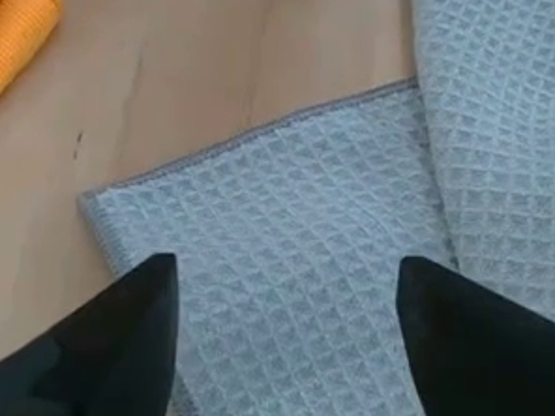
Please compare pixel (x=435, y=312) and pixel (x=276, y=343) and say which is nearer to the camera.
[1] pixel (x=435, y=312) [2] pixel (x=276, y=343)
[1] pixel (x=435, y=312)

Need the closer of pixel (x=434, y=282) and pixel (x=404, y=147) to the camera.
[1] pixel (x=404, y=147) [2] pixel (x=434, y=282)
[2] pixel (x=434, y=282)

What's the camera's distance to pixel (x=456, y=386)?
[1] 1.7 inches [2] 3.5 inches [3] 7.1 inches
[2] 3.5 inches

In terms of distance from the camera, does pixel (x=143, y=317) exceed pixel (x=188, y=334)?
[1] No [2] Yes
[1] No

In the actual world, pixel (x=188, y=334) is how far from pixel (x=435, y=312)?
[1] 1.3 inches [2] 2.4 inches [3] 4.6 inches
[3] 4.6 inches

